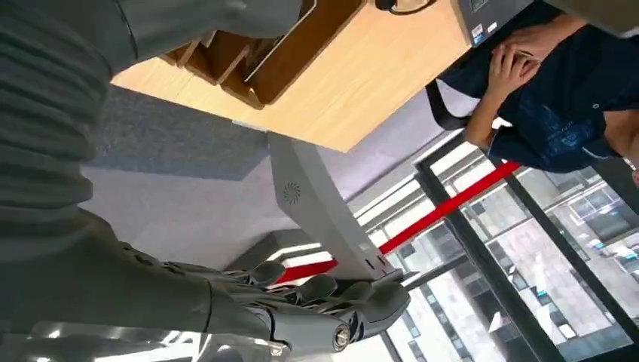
Q: From where the camera stands, is the spot at [186, 95] or the spot at [379, 186] closer?
A: The spot at [186, 95]
Q: Please give distance of the spot at [599, 131] from the spot at [186, 95].
A: Approximately 0.90 m
Q: Quick one: depth of the spot at [289, 182]?
A: Approximately 1.35 m
Q: Which is at a greater distance from the camera, the spot at [573, 69] or the spot at [309, 256]?
A: The spot at [309, 256]
Q: Which of these two is further from the camera: the spot at [599, 131], the spot at [243, 189]?
A: The spot at [243, 189]
Q: Q: distance between the spot at [243, 189] and the spot at [289, 182]?
A: Approximately 0.99 m
